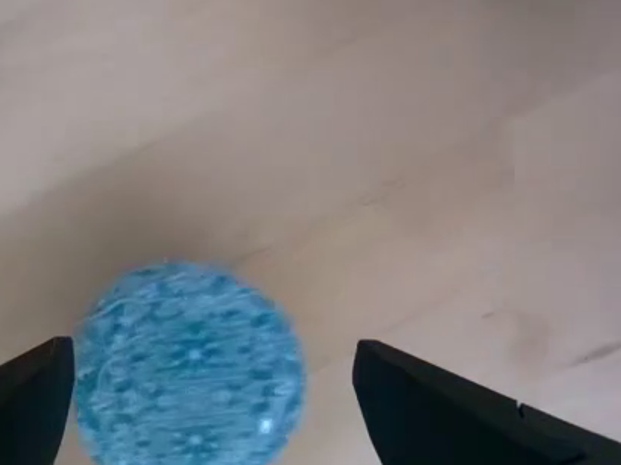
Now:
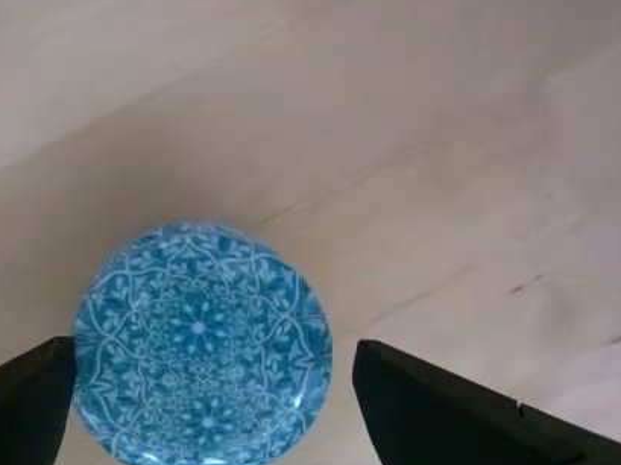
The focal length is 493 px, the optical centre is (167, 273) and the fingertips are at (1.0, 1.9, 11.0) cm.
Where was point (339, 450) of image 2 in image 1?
out of view
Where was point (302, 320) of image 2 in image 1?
[283, 352]
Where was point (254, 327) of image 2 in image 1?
[241, 356]
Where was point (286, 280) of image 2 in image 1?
[273, 315]
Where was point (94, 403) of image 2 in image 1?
[93, 419]
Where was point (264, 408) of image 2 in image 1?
[246, 429]
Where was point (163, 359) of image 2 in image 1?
[160, 381]
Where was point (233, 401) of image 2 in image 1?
[219, 422]
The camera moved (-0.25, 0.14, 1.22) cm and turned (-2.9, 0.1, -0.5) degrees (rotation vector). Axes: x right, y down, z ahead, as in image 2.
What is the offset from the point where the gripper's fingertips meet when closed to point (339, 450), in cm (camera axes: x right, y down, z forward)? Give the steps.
In image 1: out of view, so can't triangulate
Depth by eye ≈ 16.7 cm
Right of the camera = (x - centre x) · depth / focal length = (339 - 167) · 16.7 / 493 = 5.8 cm
Down from the camera = (y - centre y) · depth / focal length = (450 - 273) · 16.7 / 493 = 6.0 cm
Offset = (right, down, depth) - fingertips = (5.8, 6.0, 16.7) - (1.0, 1.9, 11.0) = (4.8, 4.1, 5.7) cm
Would closing now pinch that exact spot? no
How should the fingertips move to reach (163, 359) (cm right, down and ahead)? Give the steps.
In image 1: (160, 381)
Lens distortion: small
Without the rotation = (160, 381) rotated by (2.9, -0.1, 0.5) degrees = (158, 355)
Parallax in x = 158 - 163 = -5 px, too small to triangulate
Depth by eye ≈ 11.5 cm
Right of the camera = (x - centre x) · depth / focal length = (163 - 167) · 11.5 / 493 = -0.1 cm
Down from the camera = (y - centre y) · depth / focal length = (359 - 273) · 11.5 / 493 = 2.0 cm
Offset = (right, down, depth) - fingertips = (-0.1, 2.0, 11.5) - (1.0, 1.9, 11.0) = (-1.1, 0.1, 0.5) cm
Would closing now pinch that exact spot? yes
